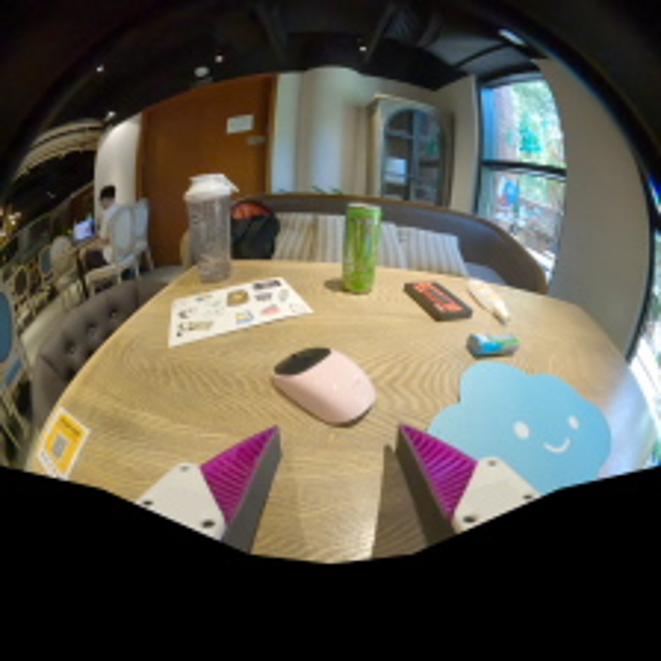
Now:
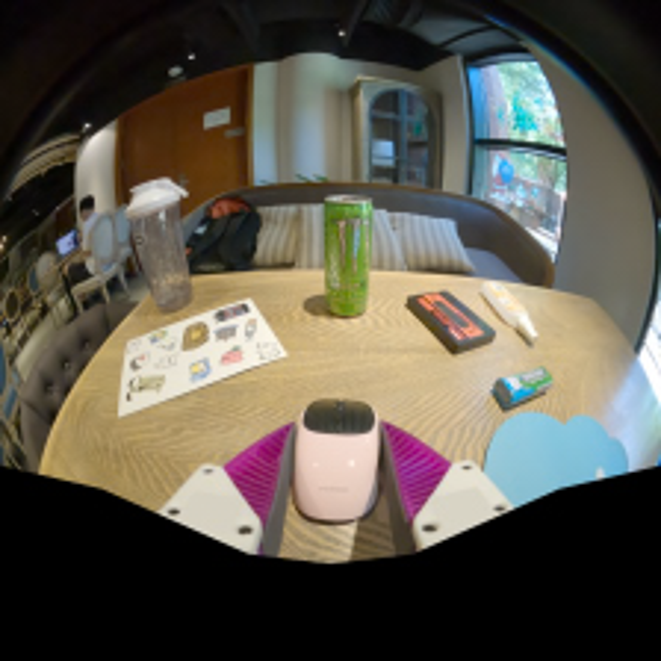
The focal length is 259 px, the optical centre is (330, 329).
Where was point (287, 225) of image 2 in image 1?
[304, 232]
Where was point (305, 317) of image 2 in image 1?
[325, 291]
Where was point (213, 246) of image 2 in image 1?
[235, 244]
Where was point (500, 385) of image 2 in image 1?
[470, 338]
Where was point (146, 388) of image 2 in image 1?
[196, 328]
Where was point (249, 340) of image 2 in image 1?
[283, 302]
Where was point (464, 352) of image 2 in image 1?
[446, 321]
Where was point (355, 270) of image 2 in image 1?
[366, 256]
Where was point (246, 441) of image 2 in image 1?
[283, 358]
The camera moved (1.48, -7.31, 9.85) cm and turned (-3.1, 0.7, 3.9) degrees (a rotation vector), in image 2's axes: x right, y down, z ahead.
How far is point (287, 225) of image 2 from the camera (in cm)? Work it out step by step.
Same point in image 1: (304, 232)
Lens distortion: too large to triangulate
Estimated depth ≈ 113.2 cm
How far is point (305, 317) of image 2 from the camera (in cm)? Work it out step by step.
Same point in image 1: (325, 291)
Lens distortion: small
Corrected for the turn = (325, 291) rotated by (3.1, -0.7, -3.9) degrees = (319, 277)
Disparity in y = 277 - 317 = -40 px
Pixels from centre = 277 - 329 = -52 px
Depth = (focal length × move down - pixels from centre × move ahead) / disparity = (259 × (-7.31) - (-52) × 9.85) / (-40) = (-1893.29 - (-512.2)) / (-40) = -1381.09 / (-40) = 34.5 cm
